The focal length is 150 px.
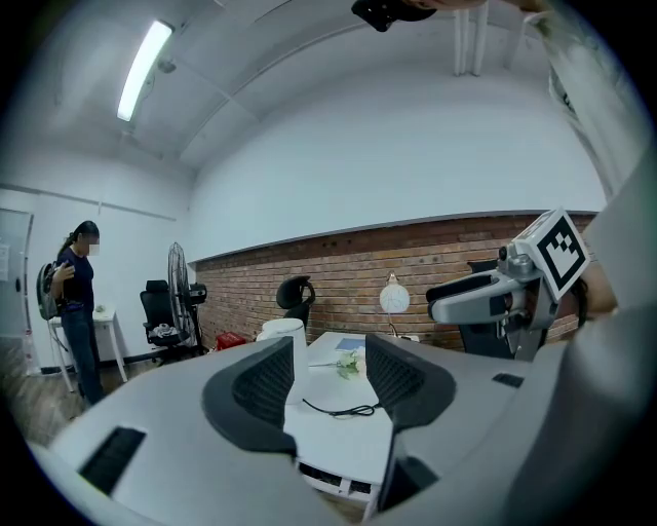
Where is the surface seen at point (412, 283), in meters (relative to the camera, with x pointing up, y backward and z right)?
(-0.131, -0.893, 0.511)

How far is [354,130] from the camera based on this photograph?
3.114 feet

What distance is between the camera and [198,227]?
1.827 meters

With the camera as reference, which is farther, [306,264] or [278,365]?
[306,264]

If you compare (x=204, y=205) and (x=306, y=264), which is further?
(x=204, y=205)

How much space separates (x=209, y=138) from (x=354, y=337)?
3.045m

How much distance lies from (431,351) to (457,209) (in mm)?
967

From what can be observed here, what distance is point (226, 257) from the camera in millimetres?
1682

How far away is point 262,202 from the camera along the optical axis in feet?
4.152

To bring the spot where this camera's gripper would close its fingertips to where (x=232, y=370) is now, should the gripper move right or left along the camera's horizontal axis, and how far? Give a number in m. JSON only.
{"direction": "left", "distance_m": 0.046}

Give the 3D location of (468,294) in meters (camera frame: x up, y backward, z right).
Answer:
(-0.033, -0.124, 0.140)

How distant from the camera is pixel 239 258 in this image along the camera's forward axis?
156.3cm

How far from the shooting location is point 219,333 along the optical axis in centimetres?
170.9

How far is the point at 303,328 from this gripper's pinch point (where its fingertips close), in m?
0.414

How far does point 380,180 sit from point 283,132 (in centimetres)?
116.3

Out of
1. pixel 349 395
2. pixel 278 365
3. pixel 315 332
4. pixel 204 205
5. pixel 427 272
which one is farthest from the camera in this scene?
pixel 204 205

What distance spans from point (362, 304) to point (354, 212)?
605 millimetres

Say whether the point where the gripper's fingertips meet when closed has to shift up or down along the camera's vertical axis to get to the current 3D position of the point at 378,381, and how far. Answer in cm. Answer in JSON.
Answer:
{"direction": "down", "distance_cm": 1.7}

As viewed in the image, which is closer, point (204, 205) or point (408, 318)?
point (408, 318)

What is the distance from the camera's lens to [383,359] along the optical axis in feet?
0.247

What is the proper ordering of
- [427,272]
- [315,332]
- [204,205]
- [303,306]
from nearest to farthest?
[303,306]
[427,272]
[315,332]
[204,205]

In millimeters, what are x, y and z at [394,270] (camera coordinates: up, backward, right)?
(-56, -939, 412)

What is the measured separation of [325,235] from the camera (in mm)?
1071

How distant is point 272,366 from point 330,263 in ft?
3.464

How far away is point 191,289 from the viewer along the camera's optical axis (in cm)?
93.0

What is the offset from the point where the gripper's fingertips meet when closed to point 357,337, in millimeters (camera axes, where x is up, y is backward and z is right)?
(-424, -803, 169)

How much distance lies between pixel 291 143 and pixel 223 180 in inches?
43.34
